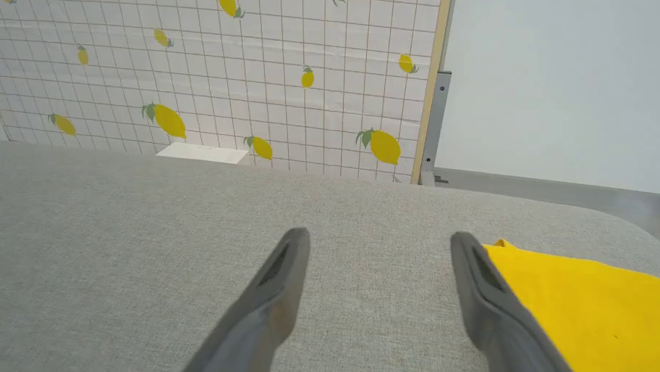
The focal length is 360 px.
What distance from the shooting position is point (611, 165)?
98.2 cm

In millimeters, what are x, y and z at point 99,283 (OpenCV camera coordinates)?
(-171, 73, 279)

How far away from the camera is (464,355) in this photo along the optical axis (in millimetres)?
227

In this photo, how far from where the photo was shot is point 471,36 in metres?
0.913

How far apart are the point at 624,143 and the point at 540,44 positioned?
15.54 inches

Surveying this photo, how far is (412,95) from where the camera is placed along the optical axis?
854mm

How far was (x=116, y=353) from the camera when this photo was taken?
23.0 cm

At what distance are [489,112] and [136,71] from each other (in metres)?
0.948

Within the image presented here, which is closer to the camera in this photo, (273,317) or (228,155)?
(273,317)

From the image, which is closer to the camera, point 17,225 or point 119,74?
point 17,225

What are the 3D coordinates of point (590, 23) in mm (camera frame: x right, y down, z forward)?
(644, -404, 835)

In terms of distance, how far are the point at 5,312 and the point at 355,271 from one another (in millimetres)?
249

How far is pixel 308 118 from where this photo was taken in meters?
0.937

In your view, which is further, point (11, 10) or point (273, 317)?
point (11, 10)

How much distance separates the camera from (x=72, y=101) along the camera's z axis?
41.59 inches

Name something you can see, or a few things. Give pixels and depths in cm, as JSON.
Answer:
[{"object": "garment", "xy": [627, 323], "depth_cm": 22.0}]

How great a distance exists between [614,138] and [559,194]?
226 mm

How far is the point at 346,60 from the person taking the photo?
84.9 cm
